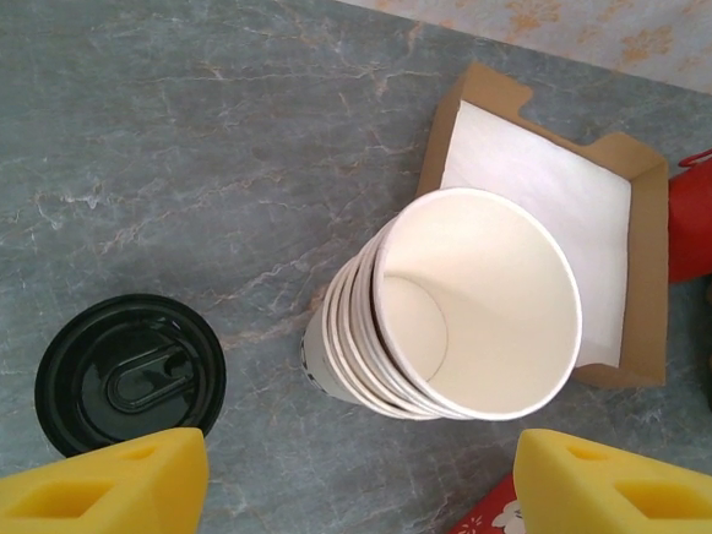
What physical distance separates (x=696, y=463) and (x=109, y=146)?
539mm

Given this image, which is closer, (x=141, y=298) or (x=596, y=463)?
(x=596, y=463)

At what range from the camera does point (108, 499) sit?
0.064 meters

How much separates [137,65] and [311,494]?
1.067ft

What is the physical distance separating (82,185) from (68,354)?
12.8 cm

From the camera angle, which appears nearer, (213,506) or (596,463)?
(596,463)

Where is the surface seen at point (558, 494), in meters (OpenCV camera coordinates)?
(0.032, 0.036, 0.076)

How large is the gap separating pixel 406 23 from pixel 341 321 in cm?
35.8

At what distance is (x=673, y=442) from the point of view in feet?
1.358

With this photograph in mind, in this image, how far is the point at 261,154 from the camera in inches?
14.33

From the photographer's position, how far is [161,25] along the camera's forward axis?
368mm

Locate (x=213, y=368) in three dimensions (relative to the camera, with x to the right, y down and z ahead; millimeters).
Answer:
(-75, 53, 251)

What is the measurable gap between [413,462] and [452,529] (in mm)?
51

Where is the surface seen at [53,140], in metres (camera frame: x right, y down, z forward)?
(-0.201, -0.084, 0.317)

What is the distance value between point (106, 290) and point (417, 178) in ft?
0.819

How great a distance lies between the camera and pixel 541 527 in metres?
0.082

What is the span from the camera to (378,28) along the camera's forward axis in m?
0.439

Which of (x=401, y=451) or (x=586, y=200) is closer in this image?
(x=401, y=451)

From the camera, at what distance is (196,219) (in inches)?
13.12

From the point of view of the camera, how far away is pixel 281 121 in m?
0.378

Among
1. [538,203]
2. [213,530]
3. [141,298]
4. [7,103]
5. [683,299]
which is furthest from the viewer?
[683,299]

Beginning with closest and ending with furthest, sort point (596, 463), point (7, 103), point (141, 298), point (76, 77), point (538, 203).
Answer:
point (596, 463) < point (141, 298) < point (7, 103) < point (76, 77) < point (538, 203)

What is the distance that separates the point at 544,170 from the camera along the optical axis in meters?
0.430
